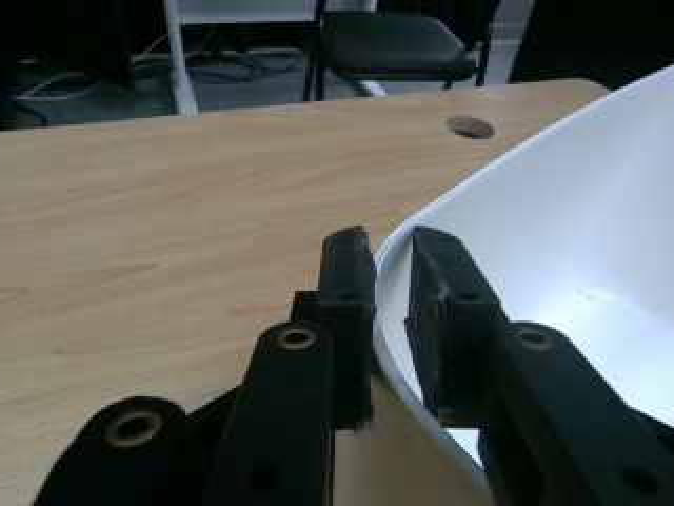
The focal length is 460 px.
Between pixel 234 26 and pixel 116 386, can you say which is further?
pixel 234 26

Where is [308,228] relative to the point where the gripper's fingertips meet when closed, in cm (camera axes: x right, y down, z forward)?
(-3.2, -2.5, 21.5)

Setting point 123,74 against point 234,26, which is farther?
point 234,26

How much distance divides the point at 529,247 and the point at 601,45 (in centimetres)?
123.0

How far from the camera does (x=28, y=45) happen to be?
1.691 meters

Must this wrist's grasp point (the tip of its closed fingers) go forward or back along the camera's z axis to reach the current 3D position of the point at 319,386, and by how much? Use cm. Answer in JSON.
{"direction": "back", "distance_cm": 5.3}

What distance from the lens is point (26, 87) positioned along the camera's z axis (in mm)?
1729

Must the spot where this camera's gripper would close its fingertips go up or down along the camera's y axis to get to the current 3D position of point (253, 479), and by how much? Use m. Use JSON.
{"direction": "down", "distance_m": 0.016}

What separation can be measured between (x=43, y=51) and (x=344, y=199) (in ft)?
5.955

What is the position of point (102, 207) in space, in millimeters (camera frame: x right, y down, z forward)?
(-167, -32, 328)

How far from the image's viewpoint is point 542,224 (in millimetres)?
216

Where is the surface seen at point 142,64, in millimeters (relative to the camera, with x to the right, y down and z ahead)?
(-788, -763, 1858)

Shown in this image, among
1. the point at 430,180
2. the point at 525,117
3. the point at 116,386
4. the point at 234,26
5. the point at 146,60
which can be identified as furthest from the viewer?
the point at 234,26

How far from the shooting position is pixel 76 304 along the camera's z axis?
0.264 metres

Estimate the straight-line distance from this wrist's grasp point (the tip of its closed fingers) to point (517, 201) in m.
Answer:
0.107

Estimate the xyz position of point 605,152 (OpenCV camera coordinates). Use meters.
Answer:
(0.134, -0.050, 0.224)

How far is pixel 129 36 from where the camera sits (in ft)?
5.936

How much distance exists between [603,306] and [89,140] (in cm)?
40.9

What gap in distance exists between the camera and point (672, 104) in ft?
0.732

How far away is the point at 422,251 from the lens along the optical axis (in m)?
0.095

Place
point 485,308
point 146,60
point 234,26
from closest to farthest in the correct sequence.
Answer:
point 485,308, point 146,60, point 234,26

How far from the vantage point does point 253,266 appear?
0.975 feet

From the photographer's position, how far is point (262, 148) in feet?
1.325

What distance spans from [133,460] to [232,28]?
2257 mm

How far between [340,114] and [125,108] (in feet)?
4.934

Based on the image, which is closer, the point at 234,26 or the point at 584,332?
the point at 584,332

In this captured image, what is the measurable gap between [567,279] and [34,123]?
5.952 ft
